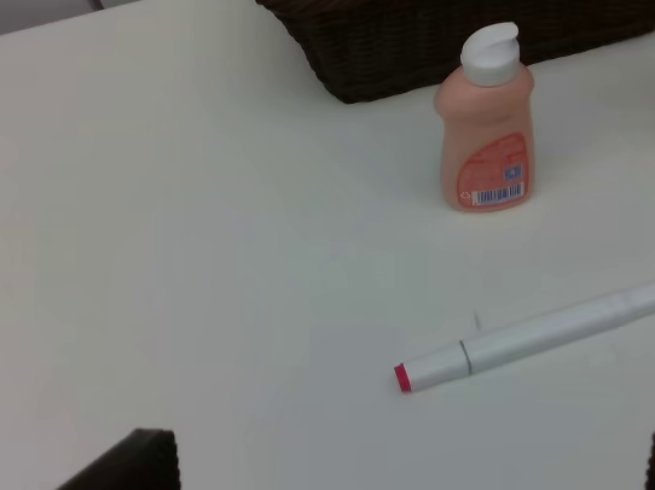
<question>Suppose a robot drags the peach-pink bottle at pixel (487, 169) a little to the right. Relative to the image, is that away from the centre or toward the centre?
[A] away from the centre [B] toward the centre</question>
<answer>[A]</answer>
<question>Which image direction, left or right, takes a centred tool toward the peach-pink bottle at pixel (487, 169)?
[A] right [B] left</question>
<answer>[A]</answer>
